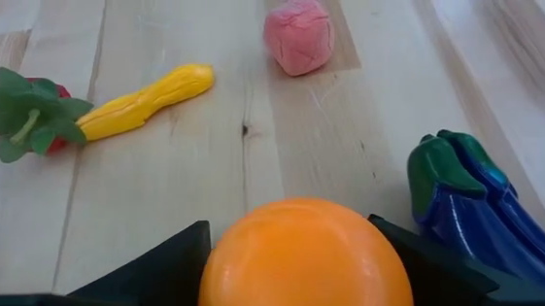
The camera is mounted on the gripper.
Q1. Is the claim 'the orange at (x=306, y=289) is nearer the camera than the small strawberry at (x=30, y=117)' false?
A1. No.

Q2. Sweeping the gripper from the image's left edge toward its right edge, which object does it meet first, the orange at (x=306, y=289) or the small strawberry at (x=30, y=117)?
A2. The small strawberry.

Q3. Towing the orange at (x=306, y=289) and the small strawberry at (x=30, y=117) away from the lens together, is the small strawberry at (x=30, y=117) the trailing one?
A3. No.

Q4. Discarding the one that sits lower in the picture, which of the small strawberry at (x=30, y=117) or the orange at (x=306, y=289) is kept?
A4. The small strawberry.

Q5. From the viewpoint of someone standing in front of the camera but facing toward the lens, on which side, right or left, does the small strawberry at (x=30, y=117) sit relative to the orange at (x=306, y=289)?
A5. Right.

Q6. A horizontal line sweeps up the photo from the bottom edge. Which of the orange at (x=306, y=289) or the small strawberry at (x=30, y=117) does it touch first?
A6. The orange.

